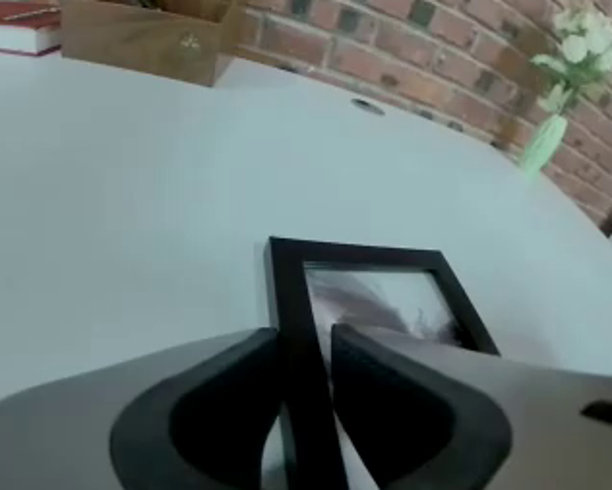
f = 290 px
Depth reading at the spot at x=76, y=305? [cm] 10.2
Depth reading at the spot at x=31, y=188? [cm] 12.5
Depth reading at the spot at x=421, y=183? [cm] 28.3
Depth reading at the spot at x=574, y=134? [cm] 52.2
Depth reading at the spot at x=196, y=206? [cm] 16.2
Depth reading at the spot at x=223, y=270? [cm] 14.0
